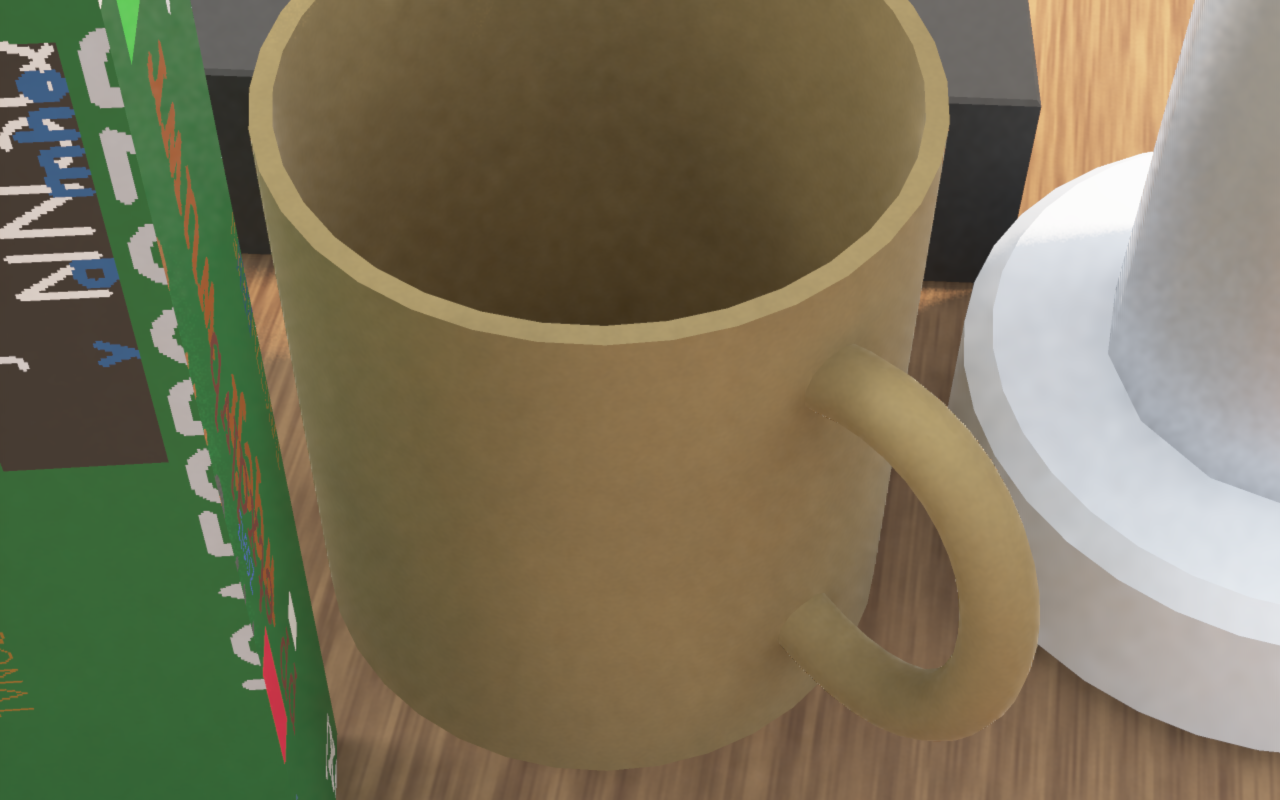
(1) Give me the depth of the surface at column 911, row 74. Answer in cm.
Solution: about 27.0 centimeters
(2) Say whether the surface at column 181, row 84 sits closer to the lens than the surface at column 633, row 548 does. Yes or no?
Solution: yes
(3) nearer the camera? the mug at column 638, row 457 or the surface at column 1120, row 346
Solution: the mug at column 638, row 457
